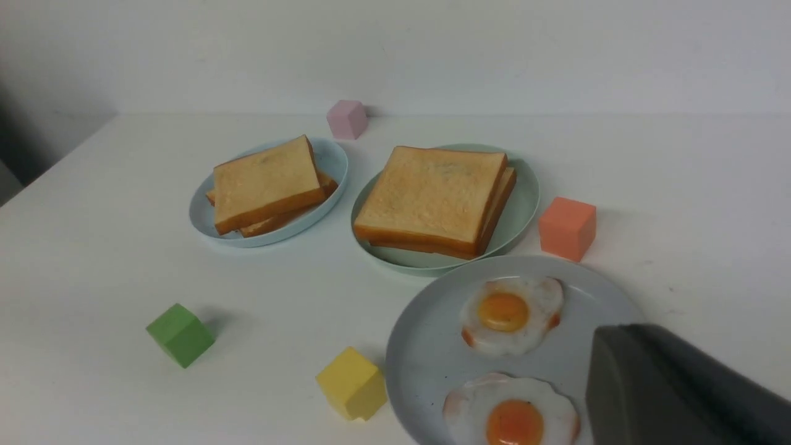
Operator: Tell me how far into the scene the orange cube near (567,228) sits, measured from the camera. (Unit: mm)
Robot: 458 millimetres
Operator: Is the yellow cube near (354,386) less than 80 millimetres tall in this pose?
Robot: yes
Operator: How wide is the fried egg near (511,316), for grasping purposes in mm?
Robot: 77 millimetres
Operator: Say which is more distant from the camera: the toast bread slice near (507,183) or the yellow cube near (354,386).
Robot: the toast bread slice
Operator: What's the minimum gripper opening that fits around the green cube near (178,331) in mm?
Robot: 48 millimetres
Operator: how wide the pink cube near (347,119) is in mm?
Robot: 50 millimetres
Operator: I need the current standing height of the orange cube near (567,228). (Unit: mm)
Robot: 37 millimetres
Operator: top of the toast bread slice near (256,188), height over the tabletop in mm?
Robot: 37 millimetres
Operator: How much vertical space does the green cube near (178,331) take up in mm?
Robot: 43 millimetres
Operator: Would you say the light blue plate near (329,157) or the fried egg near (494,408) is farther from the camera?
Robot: the light blue plate
